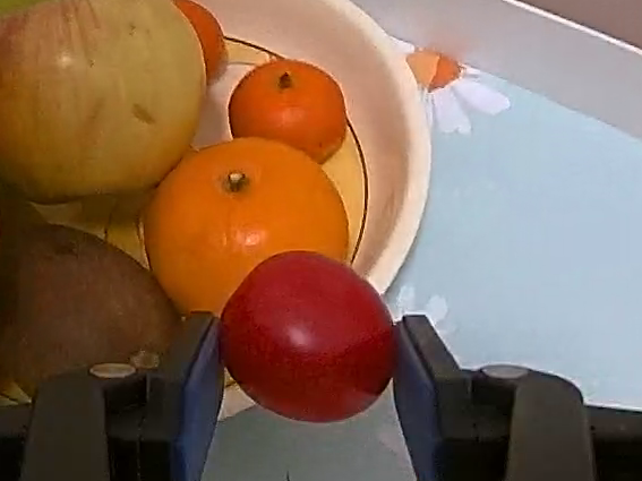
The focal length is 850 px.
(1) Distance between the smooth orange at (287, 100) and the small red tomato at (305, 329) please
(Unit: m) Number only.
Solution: 0.141
